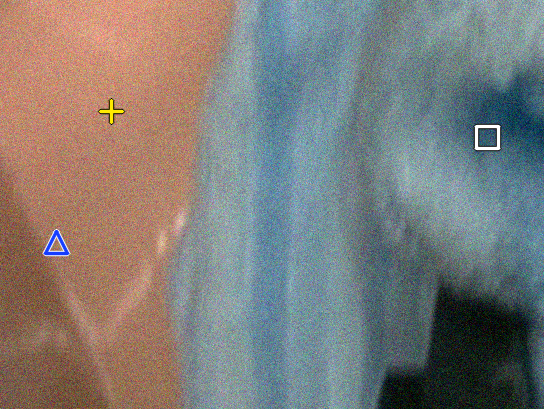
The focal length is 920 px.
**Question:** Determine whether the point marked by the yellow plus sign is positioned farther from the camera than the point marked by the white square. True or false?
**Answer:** True

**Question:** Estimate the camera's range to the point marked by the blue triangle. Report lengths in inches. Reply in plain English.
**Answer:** Relative to the camera, the point marked by the blue triangle sits at a depth of 8.0 in.

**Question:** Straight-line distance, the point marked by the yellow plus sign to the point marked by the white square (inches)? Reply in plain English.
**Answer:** The distance of the point marked by the yellow plus sign from the point marked by the white square is about 5.2 in.

